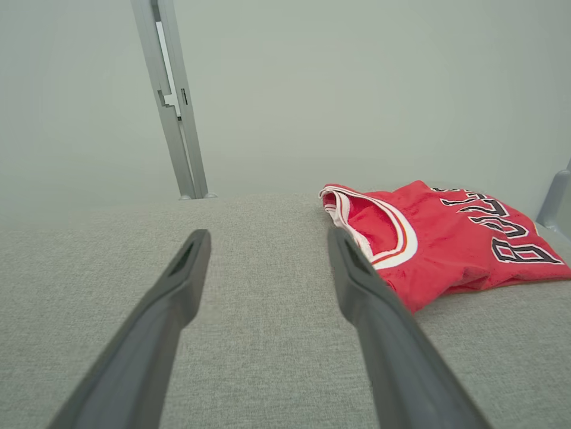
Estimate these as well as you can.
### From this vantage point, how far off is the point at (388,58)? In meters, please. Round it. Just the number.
0.65

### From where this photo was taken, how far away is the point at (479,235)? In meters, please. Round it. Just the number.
0.29

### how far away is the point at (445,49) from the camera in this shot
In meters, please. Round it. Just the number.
0.65

